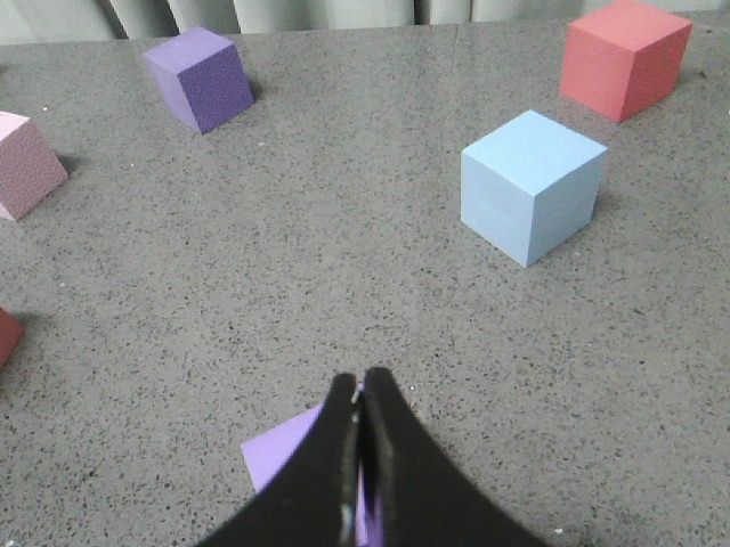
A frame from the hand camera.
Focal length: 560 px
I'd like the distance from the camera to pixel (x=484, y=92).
49.0 centimetres
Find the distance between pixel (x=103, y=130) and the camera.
53.2 centimetres
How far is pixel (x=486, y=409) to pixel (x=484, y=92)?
29.9 centimetres
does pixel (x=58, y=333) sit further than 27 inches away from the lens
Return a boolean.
false
